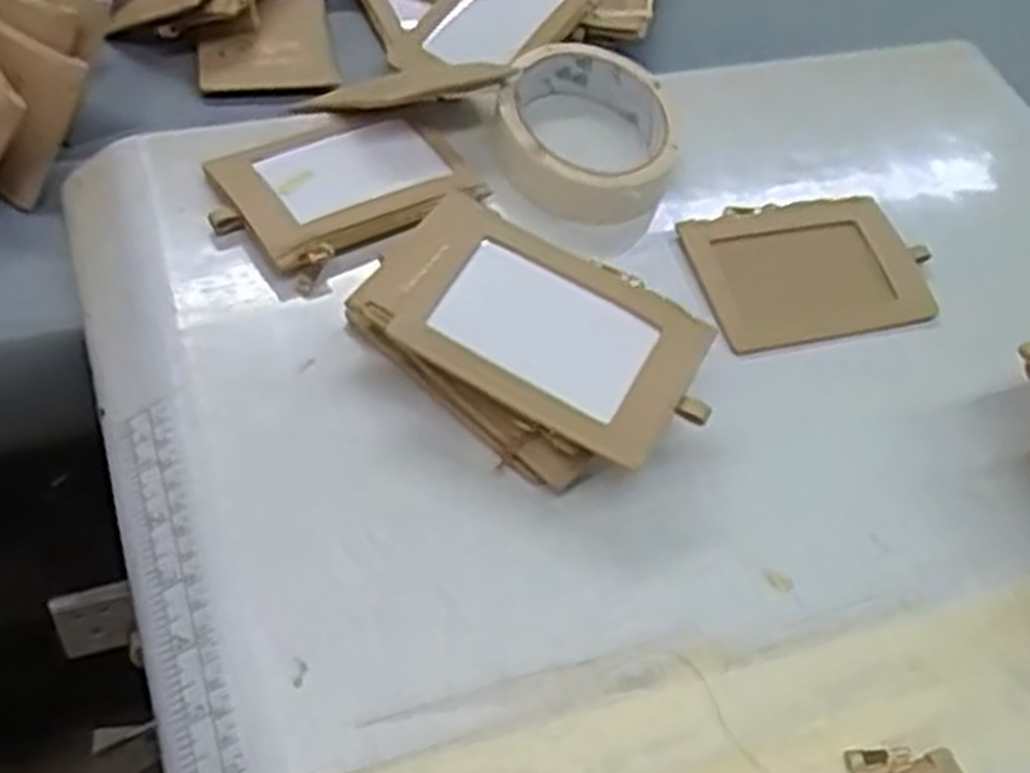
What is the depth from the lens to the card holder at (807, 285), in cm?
49.7
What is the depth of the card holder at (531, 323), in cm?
41.6
